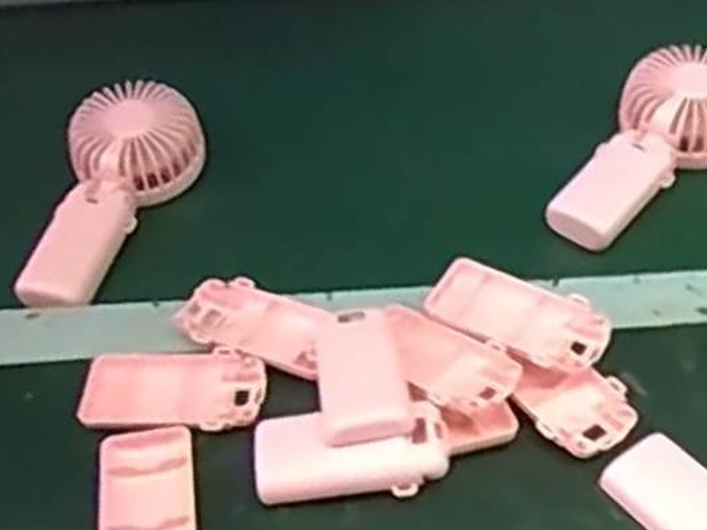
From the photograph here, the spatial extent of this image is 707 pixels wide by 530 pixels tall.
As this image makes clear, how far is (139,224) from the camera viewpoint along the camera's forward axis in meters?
0.653

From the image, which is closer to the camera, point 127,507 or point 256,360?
point 127,507

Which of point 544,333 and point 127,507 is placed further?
point 544,333

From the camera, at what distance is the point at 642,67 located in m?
0.696

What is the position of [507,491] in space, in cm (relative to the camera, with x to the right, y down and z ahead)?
(7.6, 11.1, 49.9)

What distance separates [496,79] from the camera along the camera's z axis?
2.807 ft

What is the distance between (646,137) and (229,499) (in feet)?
1.158

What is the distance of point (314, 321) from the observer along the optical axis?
56.7 centimetres

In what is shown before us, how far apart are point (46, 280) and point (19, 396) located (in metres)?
0.084

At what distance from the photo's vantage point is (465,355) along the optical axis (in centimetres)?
53.8

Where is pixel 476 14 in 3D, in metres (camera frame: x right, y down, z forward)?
(0.100, -0.203, 0.832)

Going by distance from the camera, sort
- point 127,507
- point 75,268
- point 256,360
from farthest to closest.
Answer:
point 75,268 → point 256,360 → point 127,507

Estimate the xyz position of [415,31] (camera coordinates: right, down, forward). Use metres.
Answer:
(0.049, -0.184, 0.809)

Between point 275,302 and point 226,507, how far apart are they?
124 mm

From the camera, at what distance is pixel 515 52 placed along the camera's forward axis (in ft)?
2.798

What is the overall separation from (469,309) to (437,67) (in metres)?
0.335

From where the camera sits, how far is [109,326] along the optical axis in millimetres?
575

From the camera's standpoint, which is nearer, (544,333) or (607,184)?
(544,333)

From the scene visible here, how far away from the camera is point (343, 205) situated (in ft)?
2.847

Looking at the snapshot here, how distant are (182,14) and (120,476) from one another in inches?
12.30

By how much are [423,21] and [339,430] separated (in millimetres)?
427

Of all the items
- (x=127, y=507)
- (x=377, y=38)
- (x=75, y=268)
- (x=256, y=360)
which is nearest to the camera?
(x=127, y=507)

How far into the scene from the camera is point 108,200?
0.632m
